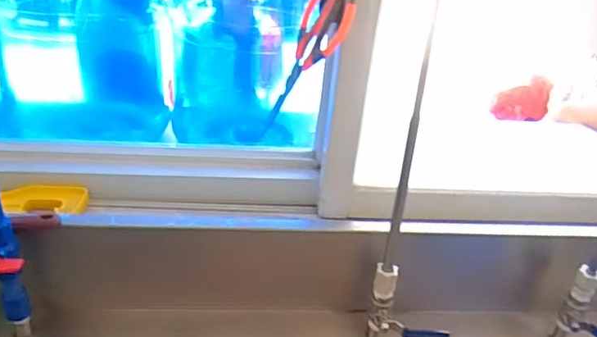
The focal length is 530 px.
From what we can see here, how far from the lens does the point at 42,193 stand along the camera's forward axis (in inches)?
27.73

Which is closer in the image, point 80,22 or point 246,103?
point 246,103

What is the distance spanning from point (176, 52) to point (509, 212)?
56.7 centimetres

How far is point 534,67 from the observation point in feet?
5.18

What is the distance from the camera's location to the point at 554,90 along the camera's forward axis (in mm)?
1539

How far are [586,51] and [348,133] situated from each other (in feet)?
3.60

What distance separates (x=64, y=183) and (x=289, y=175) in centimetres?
30.9

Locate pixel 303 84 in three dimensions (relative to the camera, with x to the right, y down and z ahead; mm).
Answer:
(9, -153, 966)

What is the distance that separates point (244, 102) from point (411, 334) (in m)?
0.50

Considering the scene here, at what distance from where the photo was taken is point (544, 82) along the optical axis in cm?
155.8

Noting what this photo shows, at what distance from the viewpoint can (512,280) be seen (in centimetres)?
89.1

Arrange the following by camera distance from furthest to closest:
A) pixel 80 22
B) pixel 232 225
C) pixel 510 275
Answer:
pixel 80 22, pixel 510 275, pixel 232 225

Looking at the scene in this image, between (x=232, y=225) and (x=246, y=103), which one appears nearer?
(x=232, y=225)

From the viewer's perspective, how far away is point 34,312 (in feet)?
2.38

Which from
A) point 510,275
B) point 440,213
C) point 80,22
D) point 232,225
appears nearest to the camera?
point 232,225

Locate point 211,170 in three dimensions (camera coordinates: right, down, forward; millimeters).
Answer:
(-127, 3, 783)

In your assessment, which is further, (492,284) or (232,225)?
(492,284)

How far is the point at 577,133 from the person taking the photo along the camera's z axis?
3.535ft

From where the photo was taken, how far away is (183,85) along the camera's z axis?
901mm

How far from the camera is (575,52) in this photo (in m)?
1.48

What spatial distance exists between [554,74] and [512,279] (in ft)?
2.95

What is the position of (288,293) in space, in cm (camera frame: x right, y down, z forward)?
(-1.4, 18.5, 79.6)

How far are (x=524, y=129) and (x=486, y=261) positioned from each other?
1.326 feet
